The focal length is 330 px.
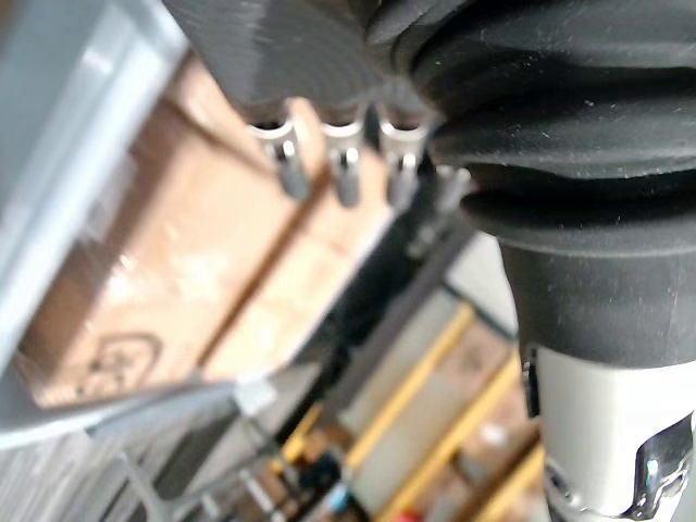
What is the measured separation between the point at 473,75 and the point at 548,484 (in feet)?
0.509

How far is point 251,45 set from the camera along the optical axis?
82 millimetres

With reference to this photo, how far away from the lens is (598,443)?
108 mm

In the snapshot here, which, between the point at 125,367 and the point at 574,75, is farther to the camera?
the point at 125,367

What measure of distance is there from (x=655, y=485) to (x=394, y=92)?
156 mm

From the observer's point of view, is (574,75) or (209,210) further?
(209,210)

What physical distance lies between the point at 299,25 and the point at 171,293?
0.287 m

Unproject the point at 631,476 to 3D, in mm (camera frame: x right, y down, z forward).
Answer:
(93, 69, 112)

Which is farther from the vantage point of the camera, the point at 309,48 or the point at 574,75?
the point at 309,48

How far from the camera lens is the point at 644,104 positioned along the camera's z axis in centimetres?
4.8

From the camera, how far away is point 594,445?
11.0cm

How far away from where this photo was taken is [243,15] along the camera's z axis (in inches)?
2.90

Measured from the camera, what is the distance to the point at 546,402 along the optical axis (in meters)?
0.118

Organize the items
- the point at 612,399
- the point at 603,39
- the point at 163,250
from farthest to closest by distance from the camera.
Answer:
the point at 163,250 → the point at 612,399 → the point at 603,39

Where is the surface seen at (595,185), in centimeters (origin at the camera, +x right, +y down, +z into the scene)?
(4.3, -1.6, 6.0)

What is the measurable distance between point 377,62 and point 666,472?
158mm

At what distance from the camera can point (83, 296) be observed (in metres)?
0.253

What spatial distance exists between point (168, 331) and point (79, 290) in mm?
92

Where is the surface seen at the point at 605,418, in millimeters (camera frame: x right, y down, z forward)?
(77, 46, 104)

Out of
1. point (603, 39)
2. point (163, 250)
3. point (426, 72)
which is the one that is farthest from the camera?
point (163, 250)

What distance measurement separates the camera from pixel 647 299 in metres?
0.081

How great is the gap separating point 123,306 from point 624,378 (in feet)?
1.060

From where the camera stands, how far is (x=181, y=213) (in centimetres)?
25.9
